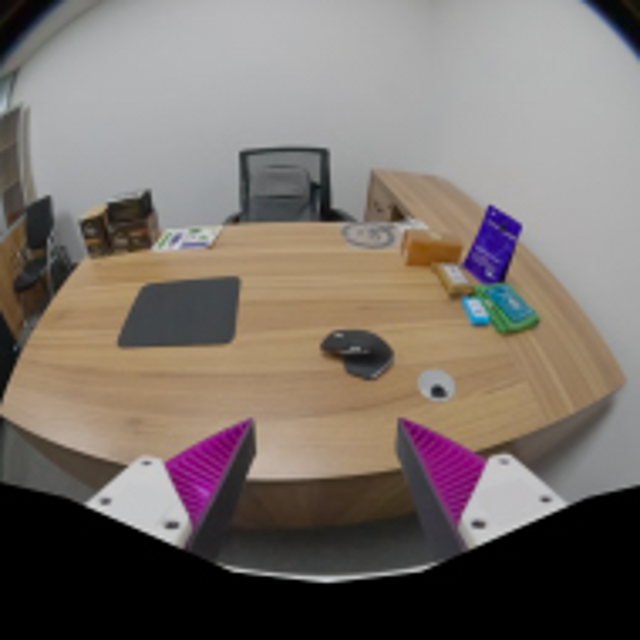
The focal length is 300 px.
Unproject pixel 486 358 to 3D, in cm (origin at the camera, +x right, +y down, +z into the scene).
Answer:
(32.7, 7.7, 51.1)

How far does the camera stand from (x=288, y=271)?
2.258 feet

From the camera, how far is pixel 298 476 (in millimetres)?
349

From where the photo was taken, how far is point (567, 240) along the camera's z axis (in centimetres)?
70.8

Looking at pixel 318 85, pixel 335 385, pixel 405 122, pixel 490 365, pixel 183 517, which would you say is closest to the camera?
pixel 183 517

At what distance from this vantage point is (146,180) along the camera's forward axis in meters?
1.628

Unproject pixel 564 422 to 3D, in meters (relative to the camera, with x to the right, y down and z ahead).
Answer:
(0.504, 0.217, 0.417)

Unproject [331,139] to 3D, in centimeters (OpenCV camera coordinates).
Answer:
(6.9, -114.3, 162.1)

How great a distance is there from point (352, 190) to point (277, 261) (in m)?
1.401

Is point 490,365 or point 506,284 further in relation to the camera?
point 506,284

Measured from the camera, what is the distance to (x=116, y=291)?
60.9 cm

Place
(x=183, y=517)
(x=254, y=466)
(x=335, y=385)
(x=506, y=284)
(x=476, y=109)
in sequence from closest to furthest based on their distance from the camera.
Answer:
(x=183, y=517), (x=254, y=466), (x=335, y=385), (x=506, y=284), (x=476, y=109)

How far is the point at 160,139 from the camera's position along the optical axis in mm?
1455

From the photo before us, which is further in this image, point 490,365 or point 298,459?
point 490,365

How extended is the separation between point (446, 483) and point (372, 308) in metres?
0.523

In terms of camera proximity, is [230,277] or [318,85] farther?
[318,85]

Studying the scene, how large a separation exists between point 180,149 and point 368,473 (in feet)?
6.671

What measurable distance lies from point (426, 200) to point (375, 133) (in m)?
0.827

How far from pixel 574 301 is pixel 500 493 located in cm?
98.8

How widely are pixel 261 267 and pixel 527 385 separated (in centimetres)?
64.5

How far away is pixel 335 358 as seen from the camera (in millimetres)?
503

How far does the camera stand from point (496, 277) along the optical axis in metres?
0.664

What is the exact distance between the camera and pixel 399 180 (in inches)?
53.19
